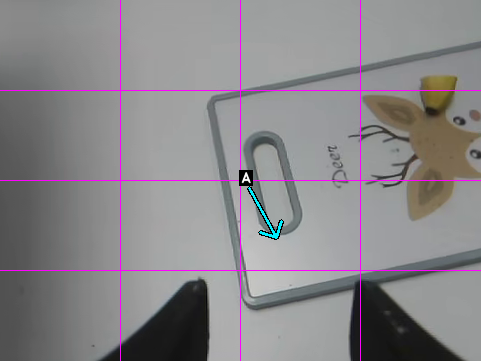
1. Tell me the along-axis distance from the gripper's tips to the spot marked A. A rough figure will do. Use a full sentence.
In the gripper's forward direction, the gap from the tips to the spot marked A measures 247 mm.
